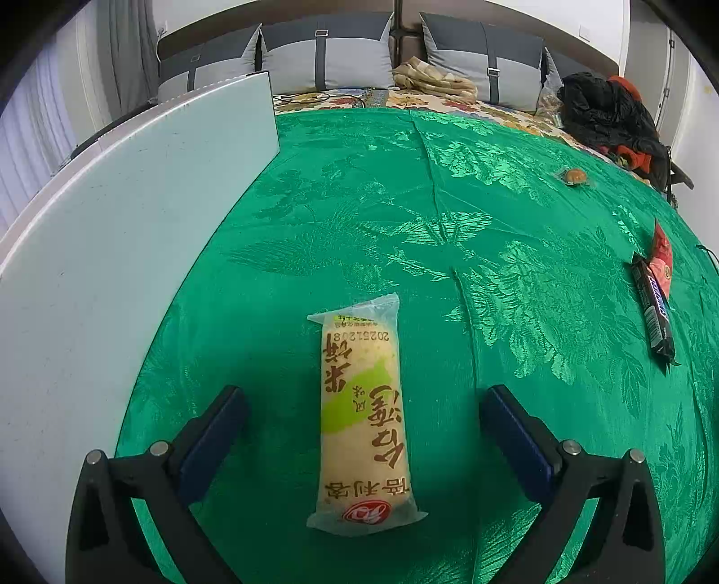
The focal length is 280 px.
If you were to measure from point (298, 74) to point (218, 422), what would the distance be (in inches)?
50.35

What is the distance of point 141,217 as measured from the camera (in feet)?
0.365

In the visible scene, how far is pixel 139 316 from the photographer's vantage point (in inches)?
4.76

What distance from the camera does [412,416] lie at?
114 mm

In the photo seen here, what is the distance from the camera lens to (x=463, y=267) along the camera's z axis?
164 millimetres

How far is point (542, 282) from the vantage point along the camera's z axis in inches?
6.18

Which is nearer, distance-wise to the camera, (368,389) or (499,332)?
(368,389)

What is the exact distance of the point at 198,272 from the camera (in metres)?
0.167

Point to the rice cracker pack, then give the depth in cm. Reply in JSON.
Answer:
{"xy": [363, 417], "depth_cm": 10.2}

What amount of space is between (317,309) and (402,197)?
123 millimetres

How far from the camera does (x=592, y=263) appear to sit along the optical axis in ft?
0.557

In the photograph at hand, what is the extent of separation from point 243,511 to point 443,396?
4.09 inches

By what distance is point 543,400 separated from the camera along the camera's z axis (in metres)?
0.113

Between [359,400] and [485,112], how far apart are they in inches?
41.38

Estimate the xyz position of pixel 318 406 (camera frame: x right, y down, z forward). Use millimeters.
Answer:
(-19, 44, 116)

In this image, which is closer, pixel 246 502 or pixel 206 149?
pixel 246 502

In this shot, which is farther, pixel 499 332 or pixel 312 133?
pixel 312 133

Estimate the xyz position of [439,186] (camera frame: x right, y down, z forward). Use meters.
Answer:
(0.069, -0.107, 0.222)
